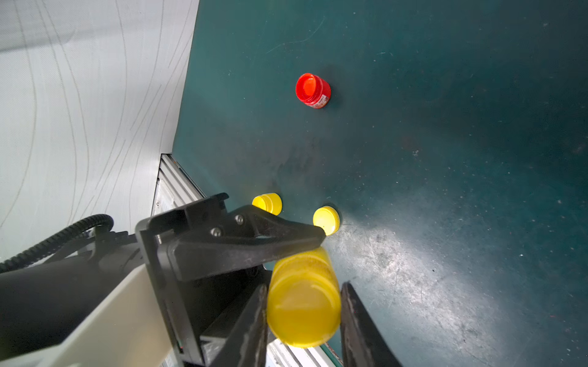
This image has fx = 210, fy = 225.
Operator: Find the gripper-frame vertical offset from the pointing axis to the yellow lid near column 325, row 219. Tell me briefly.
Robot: You'd move 6.9 cm down.
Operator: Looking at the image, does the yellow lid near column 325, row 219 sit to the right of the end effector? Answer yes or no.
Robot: yes
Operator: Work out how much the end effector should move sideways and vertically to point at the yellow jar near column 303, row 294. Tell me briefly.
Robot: Adjust 0.1 cm right and 1.1 cm up.
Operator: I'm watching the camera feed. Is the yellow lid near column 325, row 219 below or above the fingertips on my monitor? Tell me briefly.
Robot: The yellow lid near column 325, row 219 appears above the fingertips in the shot.
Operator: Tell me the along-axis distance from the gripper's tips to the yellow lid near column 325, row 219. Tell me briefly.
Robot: Around 14.8 cm to go.
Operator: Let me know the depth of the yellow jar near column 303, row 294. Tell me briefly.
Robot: About 8.4 cm from the camera.
